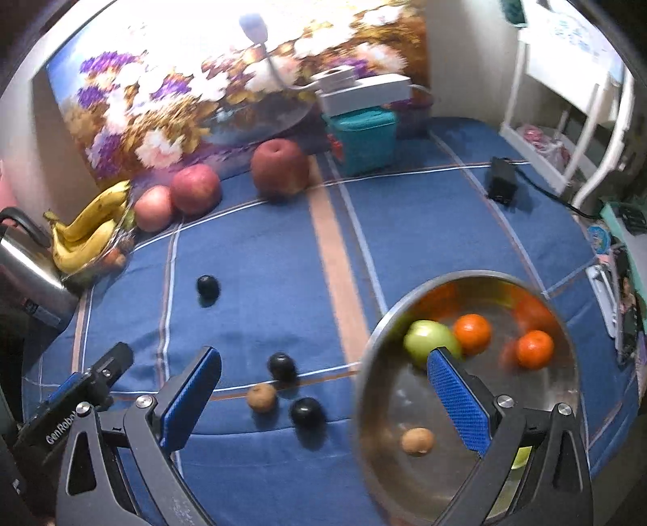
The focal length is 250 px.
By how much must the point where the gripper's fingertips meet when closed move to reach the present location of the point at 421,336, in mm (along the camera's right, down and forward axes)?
(75, 8, 47)

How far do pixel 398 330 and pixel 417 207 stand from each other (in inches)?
6.43

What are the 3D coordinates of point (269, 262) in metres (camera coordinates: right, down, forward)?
(-0.057, -0.017, 0.263)

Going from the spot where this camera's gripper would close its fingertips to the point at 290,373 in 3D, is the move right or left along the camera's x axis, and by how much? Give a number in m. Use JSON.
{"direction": "left", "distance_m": 0.027}

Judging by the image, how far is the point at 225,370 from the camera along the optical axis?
21.3 cm

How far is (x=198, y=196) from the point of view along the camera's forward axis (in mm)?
290

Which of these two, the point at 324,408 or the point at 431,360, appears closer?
the point at 431,360

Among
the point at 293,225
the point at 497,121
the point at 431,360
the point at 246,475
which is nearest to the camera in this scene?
the point at 431,360

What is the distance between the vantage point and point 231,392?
20.2 centimetres

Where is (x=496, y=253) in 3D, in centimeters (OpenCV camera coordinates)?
(20.1, -2.9, 23.5)

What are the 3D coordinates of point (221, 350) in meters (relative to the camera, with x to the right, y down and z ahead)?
(-0.099, 0.071, 0.223)

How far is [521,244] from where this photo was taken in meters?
0.236

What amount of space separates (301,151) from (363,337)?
22.6 centimetres

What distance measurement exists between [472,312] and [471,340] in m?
0.042

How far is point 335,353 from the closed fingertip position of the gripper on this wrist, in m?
0.087

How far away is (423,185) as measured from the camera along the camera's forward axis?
0.965 feet

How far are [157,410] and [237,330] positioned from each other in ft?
0.565

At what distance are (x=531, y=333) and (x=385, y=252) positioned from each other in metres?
0.174

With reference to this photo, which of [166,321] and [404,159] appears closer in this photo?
[166,321]

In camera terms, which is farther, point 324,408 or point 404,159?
point 404,159

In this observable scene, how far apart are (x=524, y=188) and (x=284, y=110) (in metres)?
0.390

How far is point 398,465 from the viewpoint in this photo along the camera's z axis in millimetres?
153

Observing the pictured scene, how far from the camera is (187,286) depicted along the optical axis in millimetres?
264

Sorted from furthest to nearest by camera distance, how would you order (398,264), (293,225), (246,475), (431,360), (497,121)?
1. (497,121)
2. (293,225)
3. (398,264)
4. (246,475)
5. (431,360)

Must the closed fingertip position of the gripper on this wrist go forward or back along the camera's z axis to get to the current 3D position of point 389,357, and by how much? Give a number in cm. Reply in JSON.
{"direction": "forward", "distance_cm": 5.9}

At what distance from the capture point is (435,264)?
23.8cm

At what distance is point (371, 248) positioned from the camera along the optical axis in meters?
0.256
